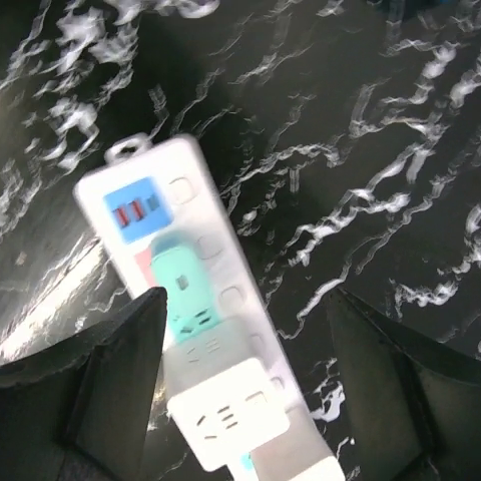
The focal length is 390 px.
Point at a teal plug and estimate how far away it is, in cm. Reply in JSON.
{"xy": [177, 266], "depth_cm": 22.1}
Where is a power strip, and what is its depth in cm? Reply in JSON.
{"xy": [152, 205], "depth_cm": 25.0}
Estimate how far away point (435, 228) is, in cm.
35.2
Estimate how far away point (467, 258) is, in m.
0.37
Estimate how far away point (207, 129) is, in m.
0.28
